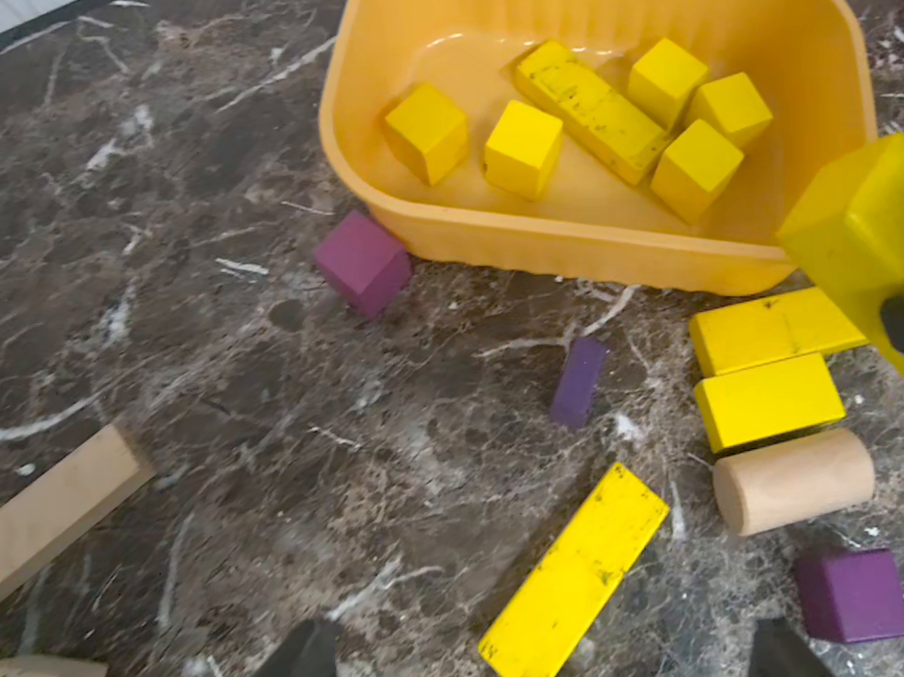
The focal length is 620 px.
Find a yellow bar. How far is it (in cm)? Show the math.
Position in the image: (570, 585)
Edge pixels: (541, 561), (603, 605)
Size in pixels = sqrt((603 - 541)^2 + (605 - 561)^2) = 76 px
True size: about 2.9 cm
Distance = focal length * true size / size in pixels = 620 * 2.9 / 76 = 23.7 cm
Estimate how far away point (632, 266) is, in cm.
28.1
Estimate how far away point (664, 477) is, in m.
0.28
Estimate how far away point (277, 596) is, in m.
0.26
